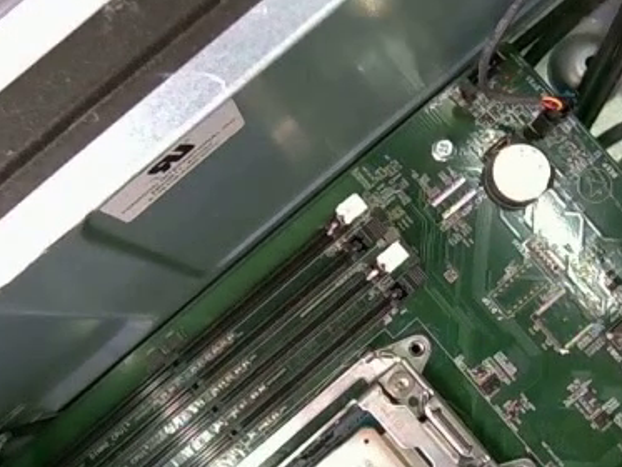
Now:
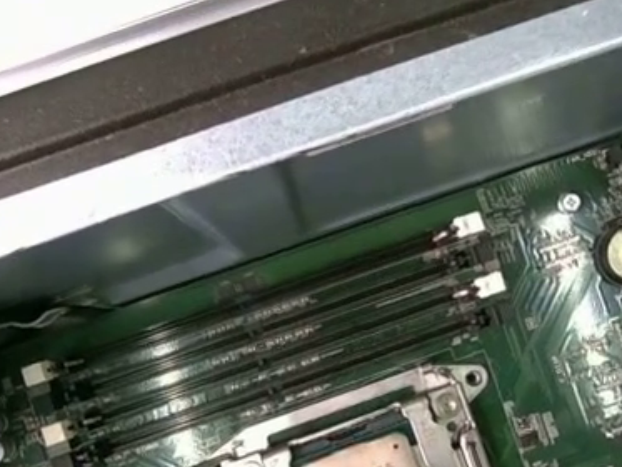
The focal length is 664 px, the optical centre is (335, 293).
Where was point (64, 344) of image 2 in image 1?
[23, 466]
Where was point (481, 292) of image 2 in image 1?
[387, 267]
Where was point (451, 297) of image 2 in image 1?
[365, 281]
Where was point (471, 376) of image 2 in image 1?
[414, 347]
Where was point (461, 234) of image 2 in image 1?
[348, 220]
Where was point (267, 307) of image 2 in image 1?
[199, 357]
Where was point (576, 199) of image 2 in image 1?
[447, 143]
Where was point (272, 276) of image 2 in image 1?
[192, 326]
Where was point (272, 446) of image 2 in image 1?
out of view
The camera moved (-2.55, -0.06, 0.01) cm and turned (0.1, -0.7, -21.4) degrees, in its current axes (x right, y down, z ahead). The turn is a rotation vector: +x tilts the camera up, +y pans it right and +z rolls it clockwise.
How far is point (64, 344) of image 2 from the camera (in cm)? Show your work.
In image 1: (23, 466)
Lens distortion: small
Corrected for the turn = (23, 466) rotated by (-0.1, 0.7, 21.4) degrees = (-9, 343)
Parallax in x = -9 - 64 = -73 px
Pixels from centre = -9 - 335 = -344 px
Depth = (focal length × move right - pixels from centre × move ahead) / parallax = (664 × (-2.55) - (-344) × 0.01) / (-73) = (-1693.2 - (-3.44)) / (-73) = -1689.76 / (-73) = 23.1 cm
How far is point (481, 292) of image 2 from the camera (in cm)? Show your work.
In image 1: (387, 267)
Lens distortion: small
Corrected for the turn = (387, 267) rotated by (-0.1, 0.7, 21.4) degrees = (401, 290)
Parallax in x = 401 - 481 = -80 px
Pixels from centre = 401 - 335 = 66 px
Depth = (focal length × move right - pixels from centre × move ahead) / parallax = (664 × (-2.55) - 66 × 0.01) / (-80) = (-1693.2 - 0.66) / (-80) = -1693.86 / (-80) = 21.2 cm
